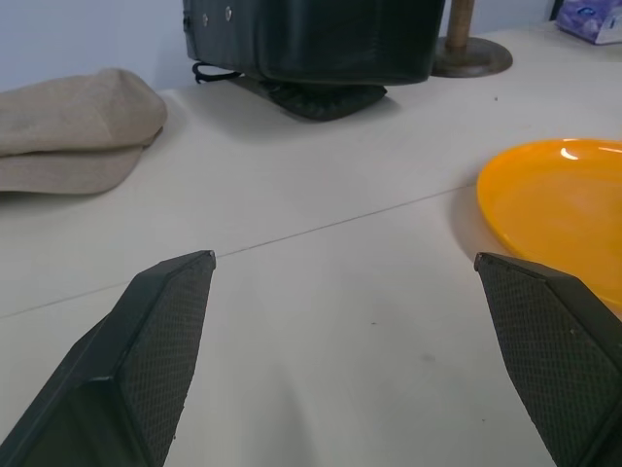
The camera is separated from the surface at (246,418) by 19.2 centimetres.
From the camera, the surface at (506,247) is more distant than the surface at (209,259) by 14.5 centimetres.
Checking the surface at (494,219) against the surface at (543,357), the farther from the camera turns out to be the surface at (494,219).
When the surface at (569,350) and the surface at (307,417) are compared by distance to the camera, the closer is the surface at (569,350).
